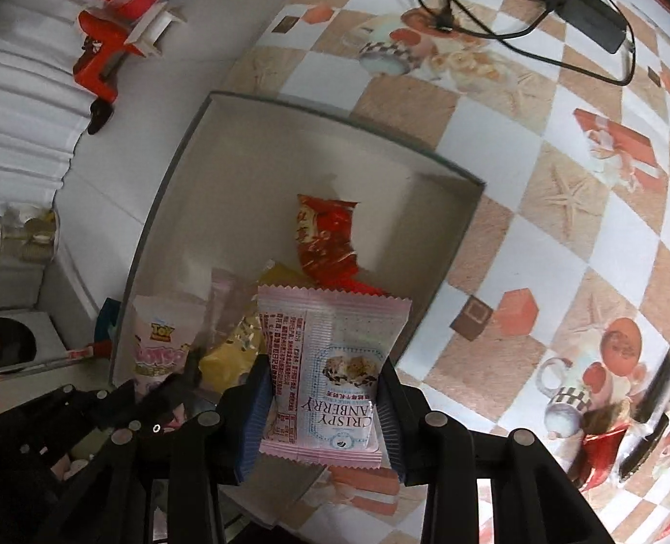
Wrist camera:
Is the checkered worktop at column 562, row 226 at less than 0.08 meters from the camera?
nope

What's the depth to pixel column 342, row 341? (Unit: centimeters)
about 10.6 centimeters

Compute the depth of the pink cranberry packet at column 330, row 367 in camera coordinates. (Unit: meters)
about 0.105 meters

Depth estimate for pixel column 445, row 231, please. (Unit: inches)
about 7.0 inches

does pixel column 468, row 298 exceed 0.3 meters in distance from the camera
nope

